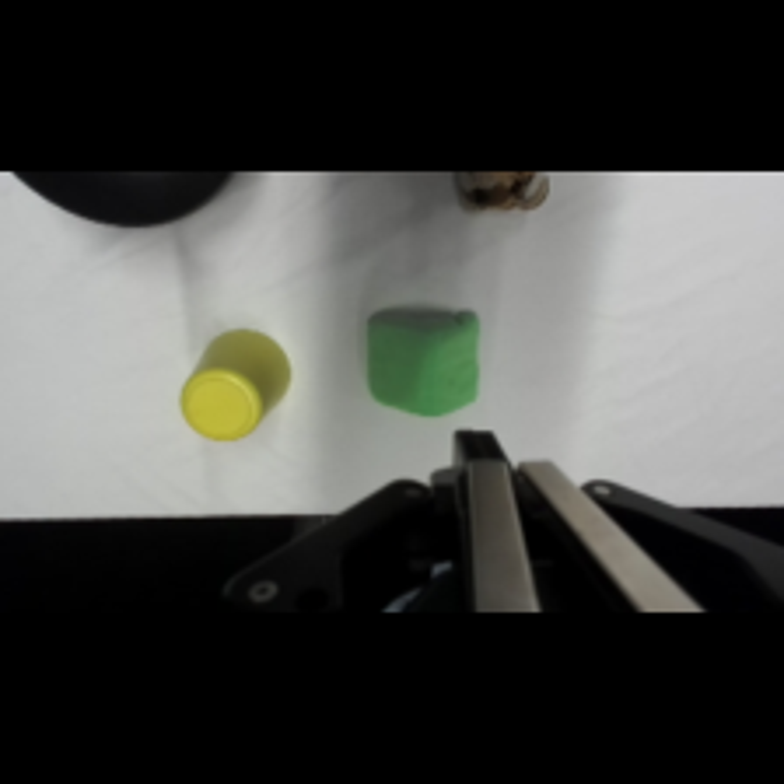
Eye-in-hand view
[request] is the green triangle at (421, 358) over 200 millimeters wide
Reply YES or NO.
[reply] NO
[request] width check, the yellow cup at (232, 386) vs 73 millimeters: is it wider
Reply YES or NO.
[reply] YES
[request] Estimate the real-world distance between the green triangle at (421, 358) and the yellow cup at (232, 386). In mm, please.
[reply] ~149 millimeters
